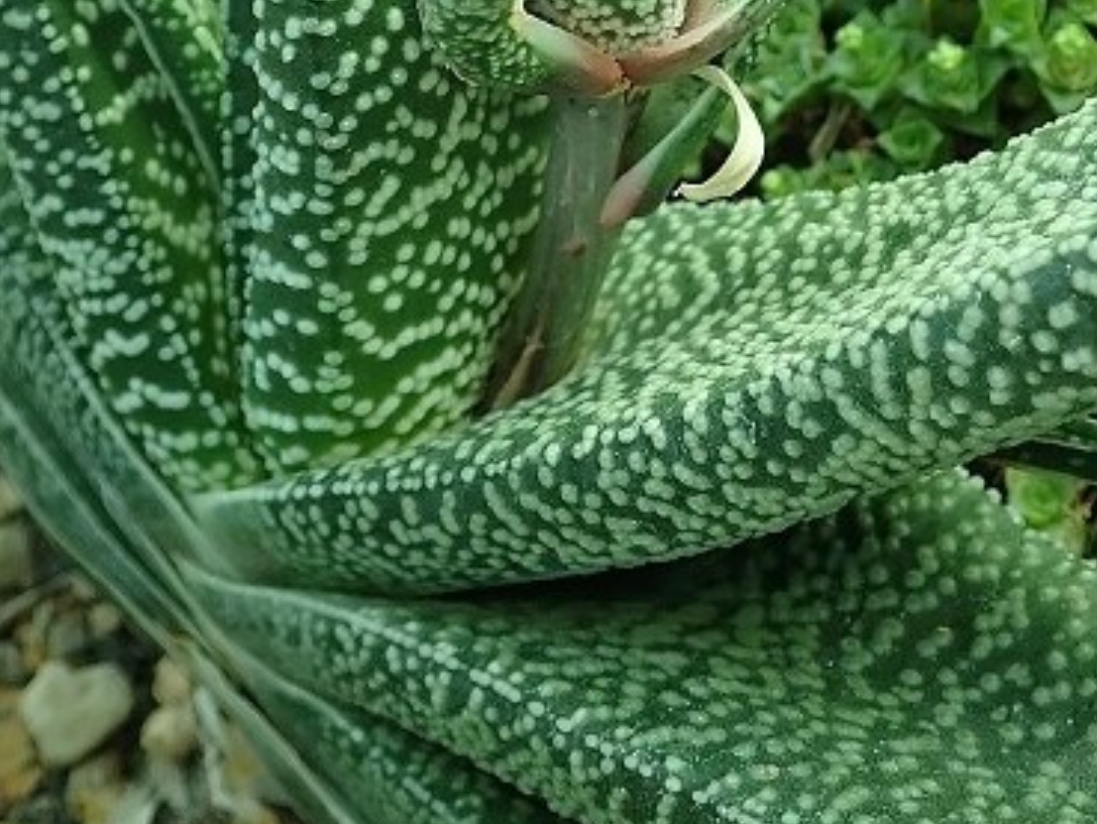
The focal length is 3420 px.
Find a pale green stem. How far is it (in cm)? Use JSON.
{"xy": [563, 245], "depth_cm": 32.2}
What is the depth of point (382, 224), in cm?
30.9
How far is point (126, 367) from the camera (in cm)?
33.0
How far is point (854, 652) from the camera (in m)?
0.31
